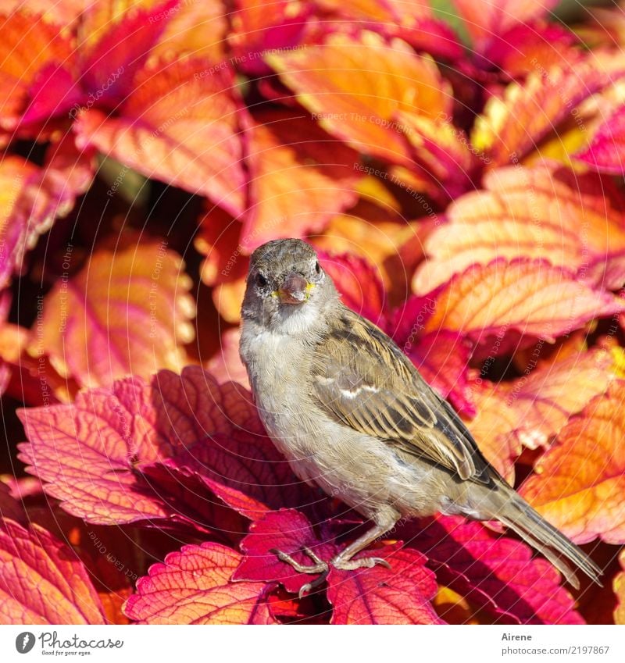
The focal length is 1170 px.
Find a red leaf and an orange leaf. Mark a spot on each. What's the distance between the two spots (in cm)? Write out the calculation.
Red leaf: pixel (165, 439), depth ≈ 34.3 cm
Orange leaf: pixel (364, 89), depth ≈ 37.5 cm
Gap across the image ≈ 12.5 cm
Depth gap = 37.5 - 34.3 = 3.2 cm
Total distance = √(gap across the image² + depth gap²) = √(12.5² + 3.2²) = 12.9 cm
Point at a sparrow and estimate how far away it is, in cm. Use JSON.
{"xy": [365, 417], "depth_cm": 35.4}
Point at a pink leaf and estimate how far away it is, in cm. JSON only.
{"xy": [494, 572], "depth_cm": 32.2}
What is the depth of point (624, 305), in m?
0.344
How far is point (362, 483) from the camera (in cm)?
34.8
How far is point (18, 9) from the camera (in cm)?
34.8
